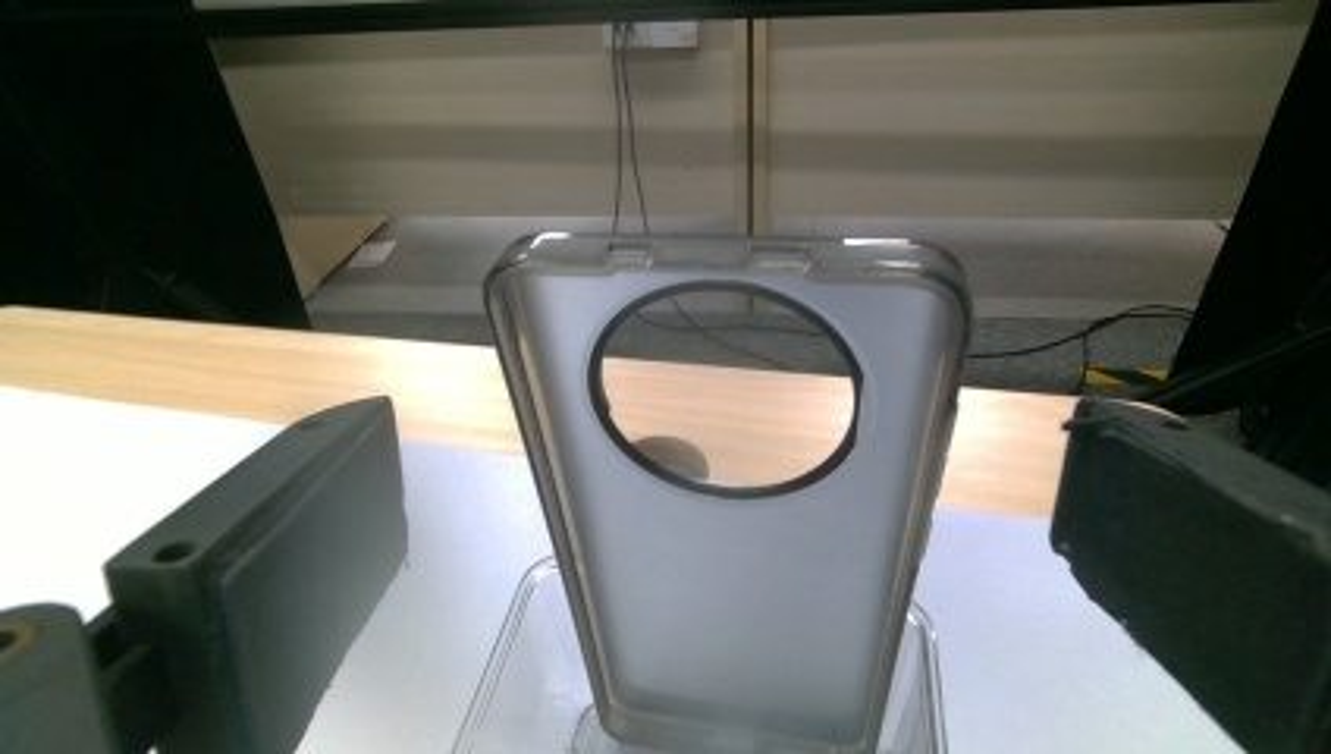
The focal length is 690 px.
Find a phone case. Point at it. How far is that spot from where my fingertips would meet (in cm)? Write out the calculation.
Where the fingertips would meet: pixel (718, 415), depth ≈ 11.2 cm
Phone case: pixel (742, 585), depth ≈ 16.2 cm
Ahead = object depth - fingertip depth = 16.2 - 11.2 = 5.0 cm
Right of the fingertips ≈ 1.0 cm
Down from the fingertips ≈ 4.3 cm
Straight-line distance = sqrt(ahead^2 + right^2 + down^2) = sqrt(5.0^2 + 1.0^2 + 4.3^2) = 6.7 cm
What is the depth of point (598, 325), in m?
0.118
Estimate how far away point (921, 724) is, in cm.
14.6
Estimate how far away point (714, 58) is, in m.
1.231
